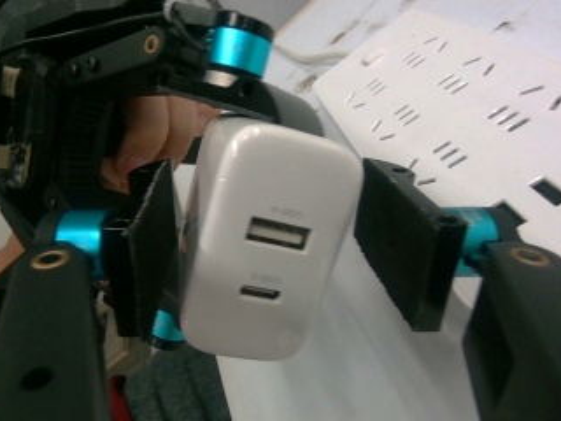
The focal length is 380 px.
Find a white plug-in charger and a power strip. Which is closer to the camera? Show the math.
White plug-in charger: at (276, 179), depth ~ 8.5 cm
Power strip: at (456, 107), depth ~ 17.6 cm
Compare the depths: 8.5 < 17.6
Answer: white plug-in charger
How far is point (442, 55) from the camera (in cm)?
20.7
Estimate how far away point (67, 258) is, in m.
0.07
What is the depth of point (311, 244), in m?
0.09
